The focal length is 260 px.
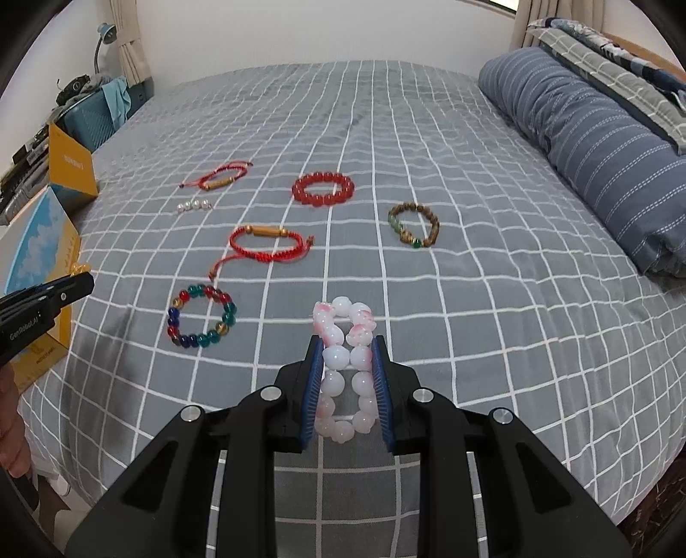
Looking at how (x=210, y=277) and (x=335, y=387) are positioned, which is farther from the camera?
(x=210, y=277)

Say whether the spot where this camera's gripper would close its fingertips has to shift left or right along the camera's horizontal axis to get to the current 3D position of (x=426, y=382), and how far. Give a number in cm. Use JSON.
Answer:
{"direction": "right", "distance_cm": 5.4}

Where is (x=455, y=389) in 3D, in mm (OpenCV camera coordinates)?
(77, 81, 172)

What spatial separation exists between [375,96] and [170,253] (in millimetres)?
685

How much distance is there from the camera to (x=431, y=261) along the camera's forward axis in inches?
9.43

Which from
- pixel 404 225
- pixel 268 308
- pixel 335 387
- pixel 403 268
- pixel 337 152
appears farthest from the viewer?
pixel 337 152

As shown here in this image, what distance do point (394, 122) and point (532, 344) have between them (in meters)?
0.517

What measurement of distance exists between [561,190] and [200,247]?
0.587 meters

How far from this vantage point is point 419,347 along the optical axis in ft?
0.622

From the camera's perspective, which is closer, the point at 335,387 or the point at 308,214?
the point at 335,387

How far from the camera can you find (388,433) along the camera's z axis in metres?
0.068

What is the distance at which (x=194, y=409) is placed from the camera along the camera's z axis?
62 millimetres

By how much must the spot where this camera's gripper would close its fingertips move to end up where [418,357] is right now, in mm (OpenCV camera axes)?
(49, 21, 56)

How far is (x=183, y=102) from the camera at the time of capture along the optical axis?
68.3 centimetres

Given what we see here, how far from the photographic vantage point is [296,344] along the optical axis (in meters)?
0.190

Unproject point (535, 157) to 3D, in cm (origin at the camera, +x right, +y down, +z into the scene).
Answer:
(42.9, -28.3, 45.5)

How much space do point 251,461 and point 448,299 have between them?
199mm

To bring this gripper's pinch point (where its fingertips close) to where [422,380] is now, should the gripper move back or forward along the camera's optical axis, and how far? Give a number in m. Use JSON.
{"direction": "forward", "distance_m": 0.047}

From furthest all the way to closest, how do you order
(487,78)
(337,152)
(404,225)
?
(487,78) → (337,152) → (404,225)

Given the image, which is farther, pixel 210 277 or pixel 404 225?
pixel 404 225

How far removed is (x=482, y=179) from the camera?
1.147 ft

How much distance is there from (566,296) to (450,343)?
0.158m

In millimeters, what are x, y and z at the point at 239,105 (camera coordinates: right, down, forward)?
(-330, -517, 611)

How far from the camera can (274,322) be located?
0.652 ft

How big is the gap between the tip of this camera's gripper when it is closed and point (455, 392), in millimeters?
98

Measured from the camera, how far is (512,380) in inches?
6.73

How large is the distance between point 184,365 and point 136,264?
0.505 feet
